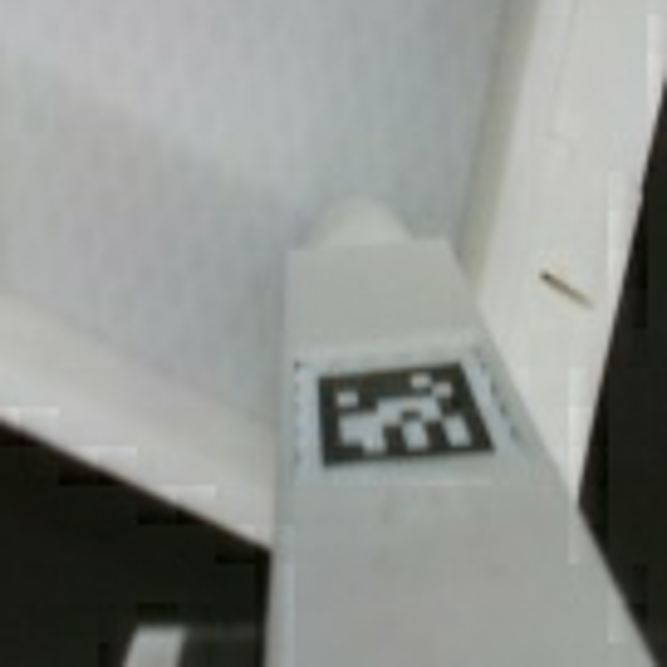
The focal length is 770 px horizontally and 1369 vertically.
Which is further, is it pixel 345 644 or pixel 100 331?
pixel 100 331

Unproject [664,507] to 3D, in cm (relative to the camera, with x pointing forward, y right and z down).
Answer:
(18.6, 8.1, 2.4)

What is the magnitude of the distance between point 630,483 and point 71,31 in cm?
14.1

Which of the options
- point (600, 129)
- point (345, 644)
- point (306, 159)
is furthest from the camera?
point (306, 159)

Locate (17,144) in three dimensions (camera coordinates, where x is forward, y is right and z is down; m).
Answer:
(0.171, -0.068, -0.023)

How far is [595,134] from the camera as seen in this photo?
0.15m

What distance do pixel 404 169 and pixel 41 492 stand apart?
0.301ft

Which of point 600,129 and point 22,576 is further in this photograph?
point 22,576

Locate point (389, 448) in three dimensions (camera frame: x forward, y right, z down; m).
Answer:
(0.087, 0.006, 0.007)

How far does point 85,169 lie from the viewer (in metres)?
0.17

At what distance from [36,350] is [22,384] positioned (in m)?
0.01

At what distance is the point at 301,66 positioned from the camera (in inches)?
6.78

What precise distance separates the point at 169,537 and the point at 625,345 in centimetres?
11.0

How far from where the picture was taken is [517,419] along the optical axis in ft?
0.29

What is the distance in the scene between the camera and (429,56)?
0.17m

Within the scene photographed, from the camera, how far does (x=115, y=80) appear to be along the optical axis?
0.17 m

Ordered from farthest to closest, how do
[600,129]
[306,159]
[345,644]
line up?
[306,159] → [600,129] → [345,644]

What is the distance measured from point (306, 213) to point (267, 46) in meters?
0.02

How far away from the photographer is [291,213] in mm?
175

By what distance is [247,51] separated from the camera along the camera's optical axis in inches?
6.74

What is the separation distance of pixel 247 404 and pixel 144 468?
1.28 inches

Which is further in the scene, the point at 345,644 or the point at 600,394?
the point at 600,394

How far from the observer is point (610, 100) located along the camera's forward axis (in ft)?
0.49
